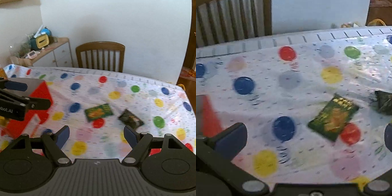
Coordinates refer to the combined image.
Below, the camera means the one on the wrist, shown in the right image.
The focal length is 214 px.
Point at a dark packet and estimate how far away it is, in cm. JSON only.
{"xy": [390, 104], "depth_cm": 35.9}
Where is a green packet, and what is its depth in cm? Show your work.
Location: (333, 116)
Opposite edges: (322, 108), (345, 125)
Size in the image = √((345 - 322)² + (125 - 108)²) = 29 px
Real size ≈ 4.9 cm
Depth = focal length × real size / size in the image = 214 × 4.9 / 29 = 36.2 cm
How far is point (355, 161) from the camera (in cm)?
30.0
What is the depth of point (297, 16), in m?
1.21
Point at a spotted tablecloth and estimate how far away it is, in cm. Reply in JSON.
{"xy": [310, 63], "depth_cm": 46.4}
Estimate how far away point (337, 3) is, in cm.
124.0
